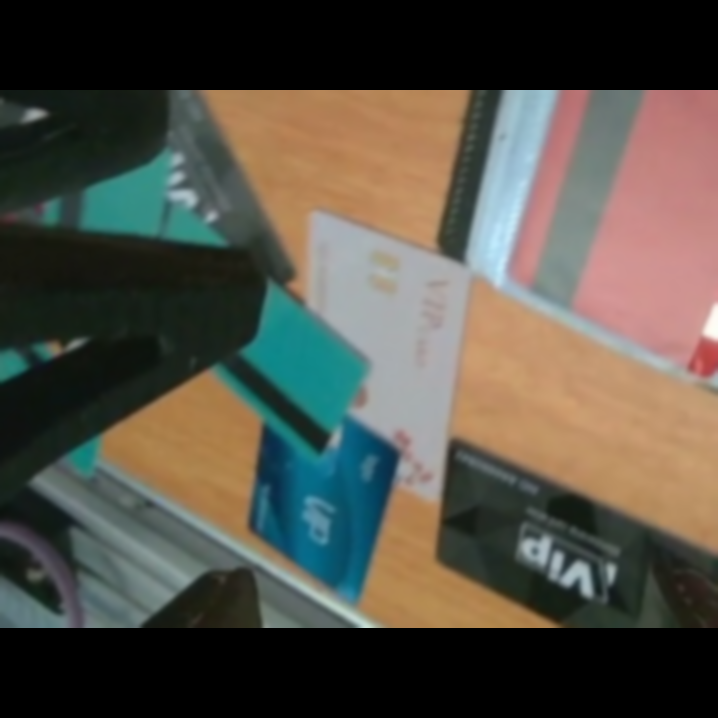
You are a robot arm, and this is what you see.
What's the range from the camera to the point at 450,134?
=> 8 inches
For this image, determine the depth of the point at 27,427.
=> 5 inches
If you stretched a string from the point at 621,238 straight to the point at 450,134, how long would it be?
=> 2 inches
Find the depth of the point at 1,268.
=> 4 inches
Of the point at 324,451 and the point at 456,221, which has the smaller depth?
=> The point at 456,221
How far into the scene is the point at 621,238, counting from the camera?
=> 7 inches
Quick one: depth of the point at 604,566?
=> 10 inches
